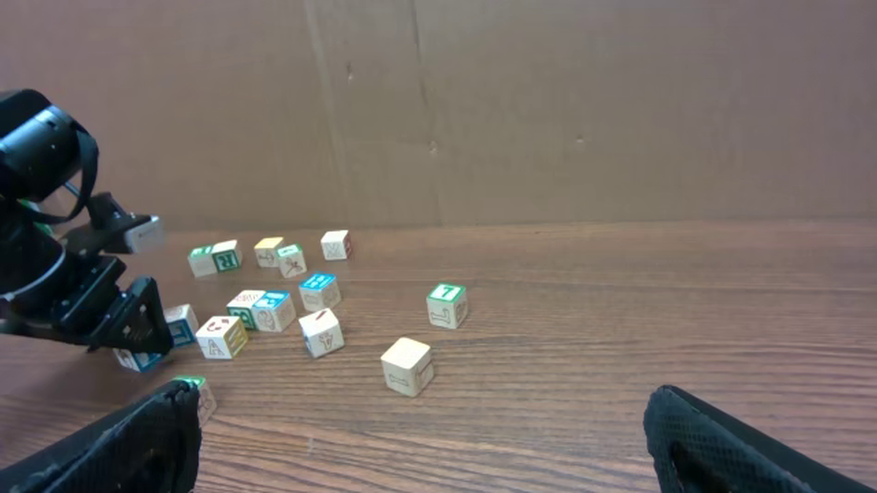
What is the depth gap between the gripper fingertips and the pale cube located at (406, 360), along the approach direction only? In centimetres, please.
Close to 20.5 centimetres.
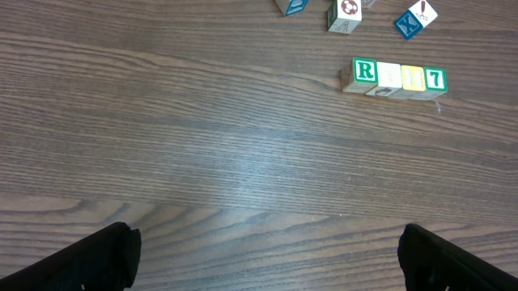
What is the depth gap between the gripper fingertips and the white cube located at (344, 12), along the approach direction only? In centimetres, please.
Close to 27.2 centimetres.
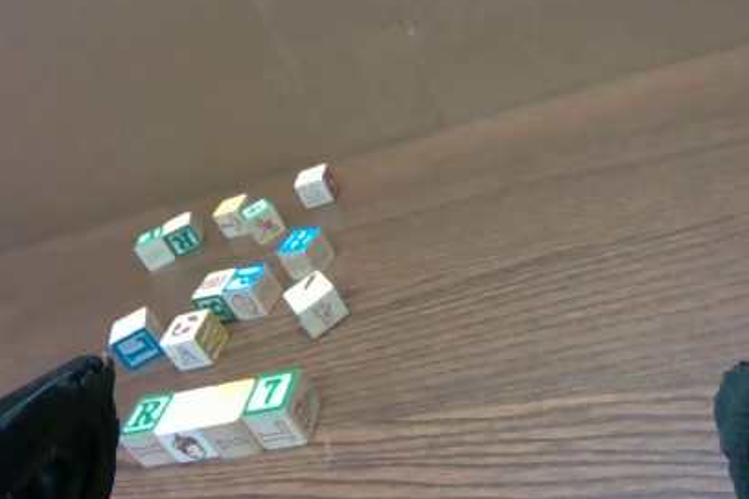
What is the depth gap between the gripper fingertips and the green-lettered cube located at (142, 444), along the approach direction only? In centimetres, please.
Close to 18.2 centimetres.
